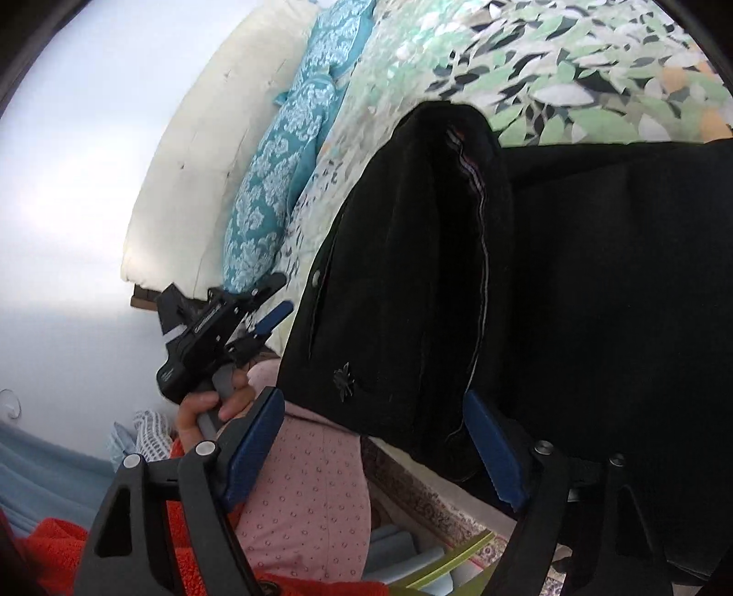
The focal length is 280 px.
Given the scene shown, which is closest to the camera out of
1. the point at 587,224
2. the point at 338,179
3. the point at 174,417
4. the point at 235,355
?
the point at 587,224

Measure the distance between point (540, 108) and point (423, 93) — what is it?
200mm

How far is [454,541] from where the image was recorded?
56.2cm

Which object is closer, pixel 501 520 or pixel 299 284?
pixel 501 520

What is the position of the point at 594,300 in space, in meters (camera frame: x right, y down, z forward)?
(0.096, -0.007, 0.093)

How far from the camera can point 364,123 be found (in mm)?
399

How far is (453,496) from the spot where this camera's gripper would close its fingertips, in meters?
0.10

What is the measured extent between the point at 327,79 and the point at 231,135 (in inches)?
16.06

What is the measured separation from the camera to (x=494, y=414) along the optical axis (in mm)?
90

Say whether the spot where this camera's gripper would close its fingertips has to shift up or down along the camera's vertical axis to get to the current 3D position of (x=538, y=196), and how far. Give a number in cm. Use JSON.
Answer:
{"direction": "up", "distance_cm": 9.9}

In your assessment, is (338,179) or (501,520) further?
(338,179)

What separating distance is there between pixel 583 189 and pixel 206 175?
3.286ft

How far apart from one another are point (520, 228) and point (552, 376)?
77 mm

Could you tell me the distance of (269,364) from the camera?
1.389ft

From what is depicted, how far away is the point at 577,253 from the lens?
0.10 meters

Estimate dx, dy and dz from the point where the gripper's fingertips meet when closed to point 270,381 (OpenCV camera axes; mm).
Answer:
(-147, 60, 256)

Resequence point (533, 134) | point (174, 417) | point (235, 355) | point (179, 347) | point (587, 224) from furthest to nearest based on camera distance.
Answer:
point (174, 417) > point (235, 355) > point (179, 347) > point (533, 134) > point (587, 224)

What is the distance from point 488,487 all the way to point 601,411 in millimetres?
71

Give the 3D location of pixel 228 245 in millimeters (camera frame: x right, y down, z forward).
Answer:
(-396, -195, 698)

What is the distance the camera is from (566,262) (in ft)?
0.35

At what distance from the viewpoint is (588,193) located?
97mm

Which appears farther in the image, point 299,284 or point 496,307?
point 299,284

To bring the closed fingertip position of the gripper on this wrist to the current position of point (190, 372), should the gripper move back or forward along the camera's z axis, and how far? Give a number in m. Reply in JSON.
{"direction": "forward", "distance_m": 0.097}

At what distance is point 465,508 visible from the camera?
5.47 inches

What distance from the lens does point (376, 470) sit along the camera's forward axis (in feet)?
2.95

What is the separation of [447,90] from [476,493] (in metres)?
0.36

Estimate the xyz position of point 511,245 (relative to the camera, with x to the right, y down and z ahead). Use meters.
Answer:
(0.061, -0.030, 0.109)
